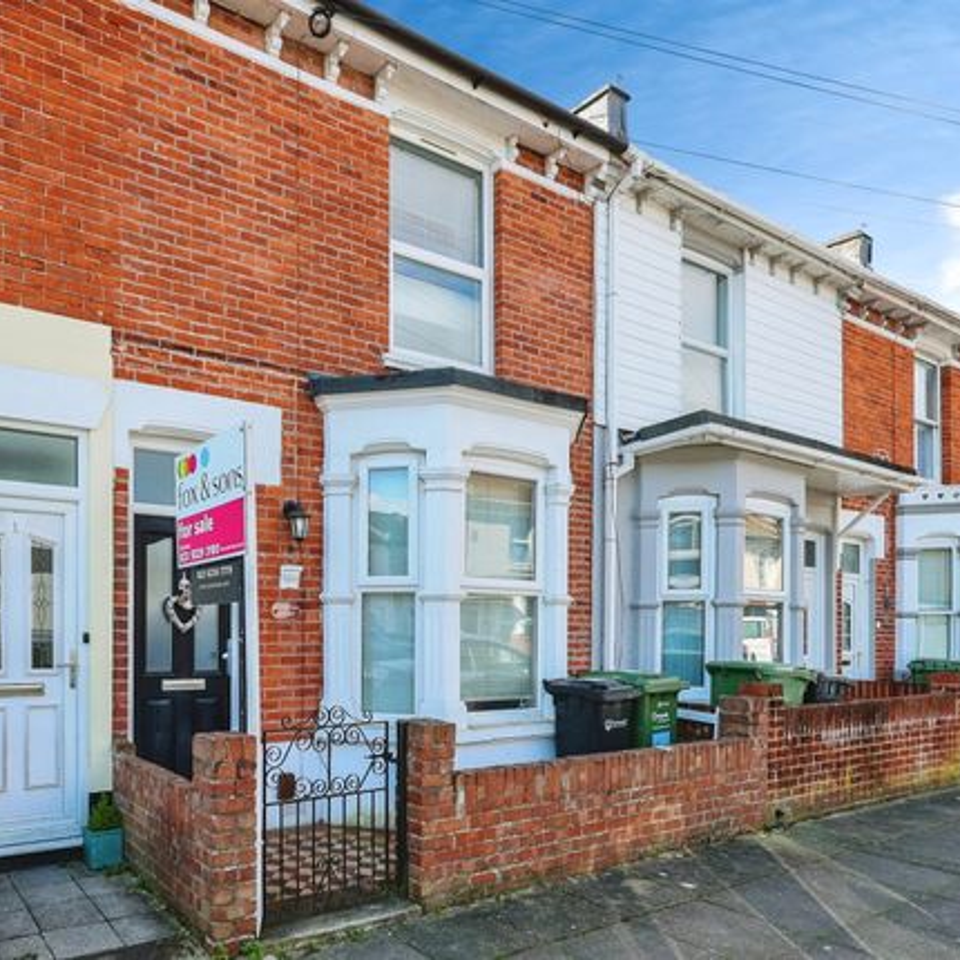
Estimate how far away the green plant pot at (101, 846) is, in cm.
569.9
